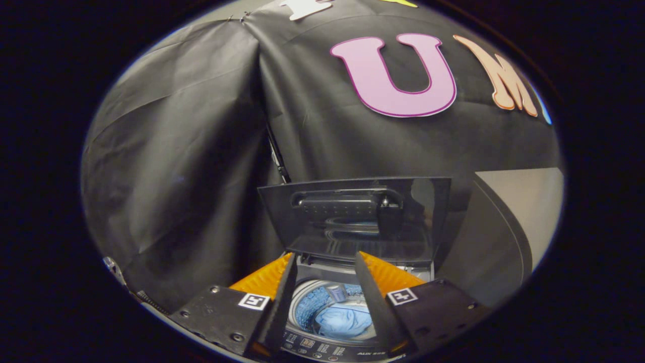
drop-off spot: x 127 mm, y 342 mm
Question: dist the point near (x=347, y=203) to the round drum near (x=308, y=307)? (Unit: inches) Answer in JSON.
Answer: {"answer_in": 13.1}

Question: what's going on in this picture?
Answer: a gripper with two orange-and-black fingers is reaching toward an open top-loading machine with blue stuff inside, in front of a black sheet with big colourful letters on it.

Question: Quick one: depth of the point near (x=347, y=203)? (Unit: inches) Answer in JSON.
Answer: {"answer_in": 9.6}

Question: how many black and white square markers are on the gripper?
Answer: there are two, one on each side.

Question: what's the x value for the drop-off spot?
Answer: 127 mm

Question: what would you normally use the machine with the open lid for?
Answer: it looks like a washing machine, so it's for washing clothes.

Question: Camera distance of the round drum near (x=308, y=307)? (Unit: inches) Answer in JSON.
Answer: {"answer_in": 12.1}

